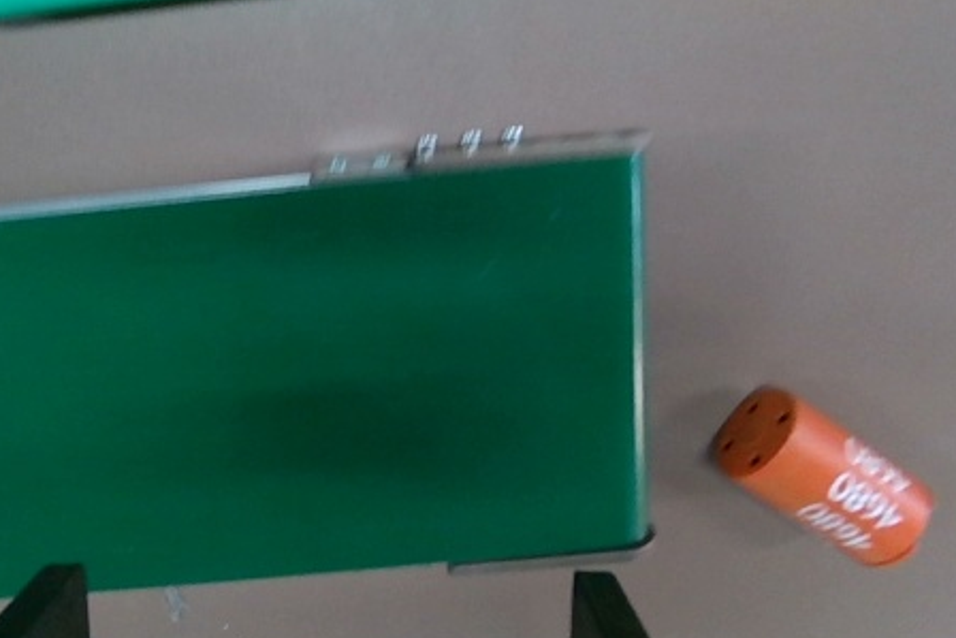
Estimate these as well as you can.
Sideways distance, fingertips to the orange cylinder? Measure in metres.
0.170 right
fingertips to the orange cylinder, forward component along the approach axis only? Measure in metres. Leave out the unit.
0.169
